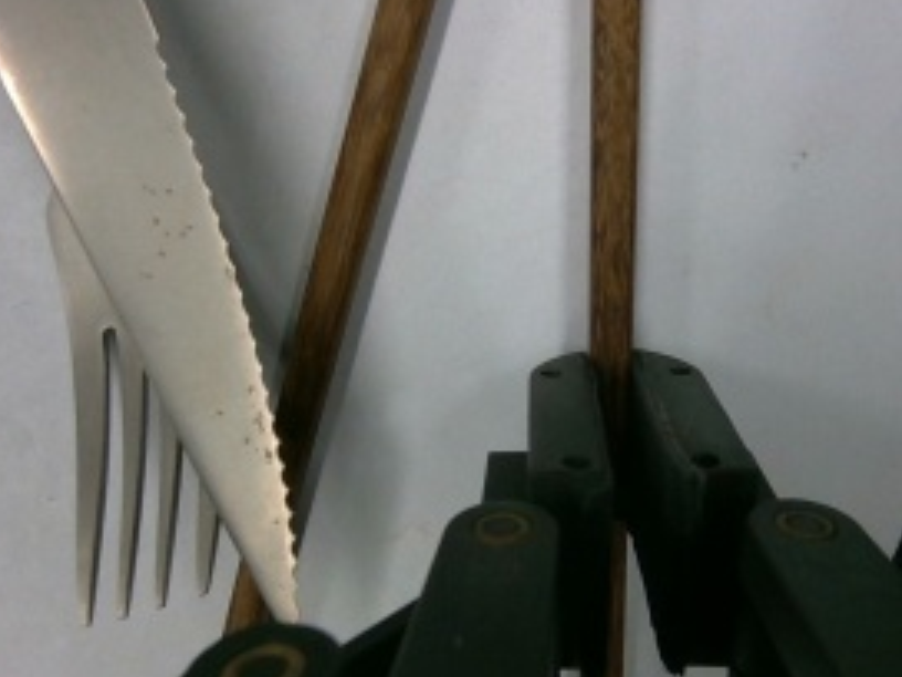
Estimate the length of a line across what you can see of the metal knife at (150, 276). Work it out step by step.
Actual size ~ 1.5 cm
Opposite edges: (109, 297), (225, 240)
Size in the image = sqrt((225 - 109)**2 + (297 - 240)**2) = 129 px
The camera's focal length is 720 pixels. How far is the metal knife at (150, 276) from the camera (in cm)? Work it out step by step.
Depth = focal length * actual size / size in the image = 720 * 1.5 / 129 = 8.4 cm
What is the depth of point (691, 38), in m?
0.10
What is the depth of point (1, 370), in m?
0.11
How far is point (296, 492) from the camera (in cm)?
10.9
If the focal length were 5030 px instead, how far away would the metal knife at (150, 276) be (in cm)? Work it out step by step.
Depth = focal length * actual size / size in the image = 5030 * 1.5 / 129 = 58.5 cm
